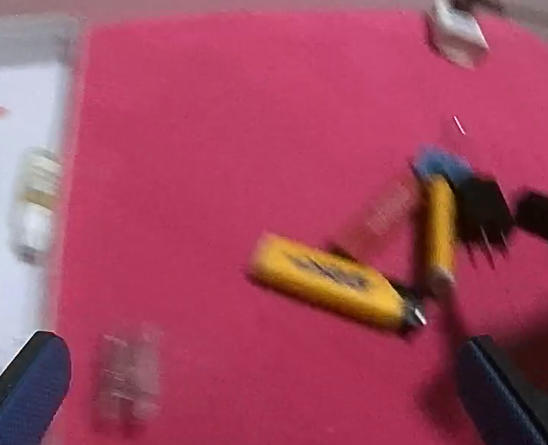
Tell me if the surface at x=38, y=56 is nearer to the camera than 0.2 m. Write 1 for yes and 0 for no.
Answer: 0
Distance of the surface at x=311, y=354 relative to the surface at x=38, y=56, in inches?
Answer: Around 11.5 in.
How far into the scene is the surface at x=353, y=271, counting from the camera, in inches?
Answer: That's 8.3 in.
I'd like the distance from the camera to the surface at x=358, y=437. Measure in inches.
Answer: The depth is 6.7 in.
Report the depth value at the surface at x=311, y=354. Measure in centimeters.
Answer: Somewhere near 19.4 cm.
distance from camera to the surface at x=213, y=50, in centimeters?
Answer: Depth: 36.7 cm.
